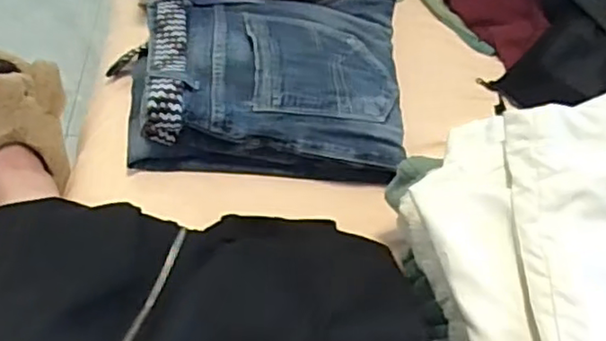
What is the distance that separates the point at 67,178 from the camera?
0.770m

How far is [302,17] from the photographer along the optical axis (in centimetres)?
79.9

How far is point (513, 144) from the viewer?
19.74 inches

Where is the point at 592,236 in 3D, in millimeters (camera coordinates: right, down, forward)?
(208, 47, 466)

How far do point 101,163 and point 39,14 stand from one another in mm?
1248

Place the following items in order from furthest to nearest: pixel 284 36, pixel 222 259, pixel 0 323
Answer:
pixel 284 36, pixel 222 259, pixel 0 323

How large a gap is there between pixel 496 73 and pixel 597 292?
1.496ft

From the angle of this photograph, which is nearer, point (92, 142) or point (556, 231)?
point (556, 231)

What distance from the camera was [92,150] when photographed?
0.772 metres

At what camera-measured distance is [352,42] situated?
792 mm

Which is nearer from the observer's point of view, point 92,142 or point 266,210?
point 266,210

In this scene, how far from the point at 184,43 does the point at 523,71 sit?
0.441 m

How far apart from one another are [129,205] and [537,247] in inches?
13.47

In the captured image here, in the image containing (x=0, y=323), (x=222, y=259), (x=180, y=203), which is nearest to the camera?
(x=0, y=323)

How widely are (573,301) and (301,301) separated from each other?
0.188 meters

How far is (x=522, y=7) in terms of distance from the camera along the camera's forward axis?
86.3 cm

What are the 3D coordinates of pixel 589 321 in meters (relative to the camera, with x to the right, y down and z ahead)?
(0.193, 0.102, 0.440)

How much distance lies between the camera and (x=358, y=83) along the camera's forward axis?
0.737m

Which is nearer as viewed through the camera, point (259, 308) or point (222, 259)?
point (259, 308)

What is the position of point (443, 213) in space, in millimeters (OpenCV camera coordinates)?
(108, 33, 498)

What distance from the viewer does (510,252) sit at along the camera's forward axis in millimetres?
476

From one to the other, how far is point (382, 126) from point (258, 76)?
15.1cm

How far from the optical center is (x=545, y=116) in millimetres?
497
